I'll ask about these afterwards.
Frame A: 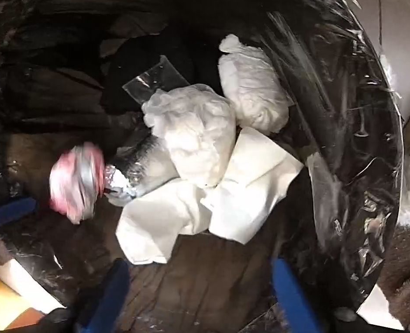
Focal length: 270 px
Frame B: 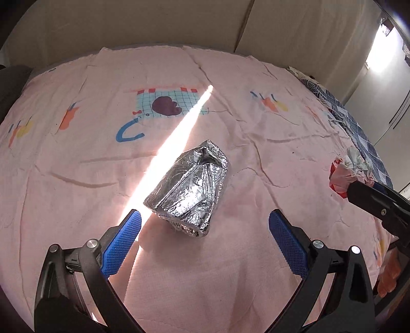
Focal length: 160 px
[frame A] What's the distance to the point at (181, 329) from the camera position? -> 15.2cm from the camera.
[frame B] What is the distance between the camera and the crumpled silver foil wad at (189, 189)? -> Approximately 11.2cm.
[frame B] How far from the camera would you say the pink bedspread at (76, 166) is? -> 14.4cm from the camera.
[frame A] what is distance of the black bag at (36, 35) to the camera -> It's roughly 12.3cm from the lens.
